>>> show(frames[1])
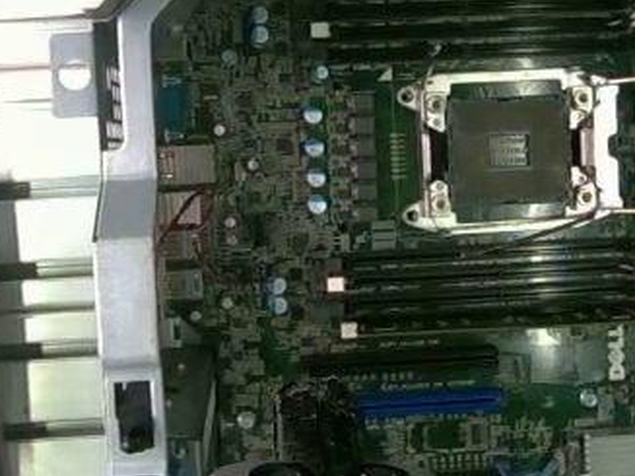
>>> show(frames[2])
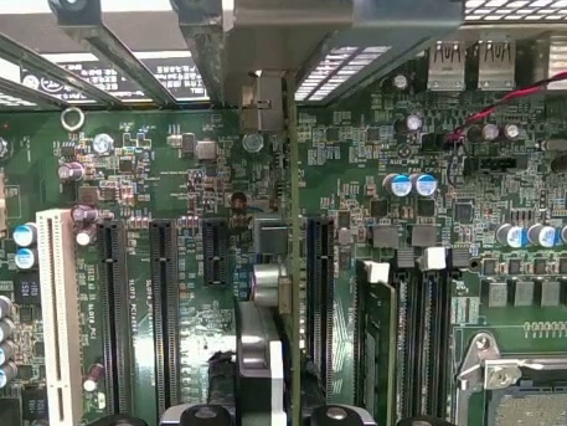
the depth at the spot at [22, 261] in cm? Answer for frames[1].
37

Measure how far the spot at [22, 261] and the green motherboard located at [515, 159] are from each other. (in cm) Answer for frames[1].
24

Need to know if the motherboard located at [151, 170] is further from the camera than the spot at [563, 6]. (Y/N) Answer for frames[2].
Y

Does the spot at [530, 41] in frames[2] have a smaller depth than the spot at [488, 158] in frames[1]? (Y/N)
Y

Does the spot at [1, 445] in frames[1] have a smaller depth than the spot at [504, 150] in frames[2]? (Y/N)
N

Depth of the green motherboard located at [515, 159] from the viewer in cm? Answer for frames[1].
36

